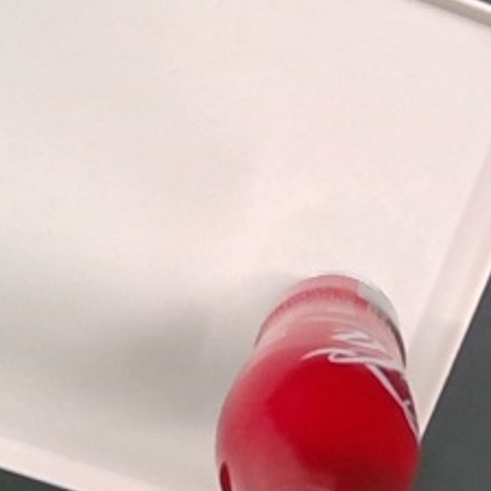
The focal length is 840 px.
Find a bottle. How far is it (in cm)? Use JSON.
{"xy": [317, 422], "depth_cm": 18.6}
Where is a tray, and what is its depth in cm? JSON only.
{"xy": [3, 116], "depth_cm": 34.6}
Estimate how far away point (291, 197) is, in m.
0.353
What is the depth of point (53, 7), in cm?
33.2
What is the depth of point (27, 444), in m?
0.391
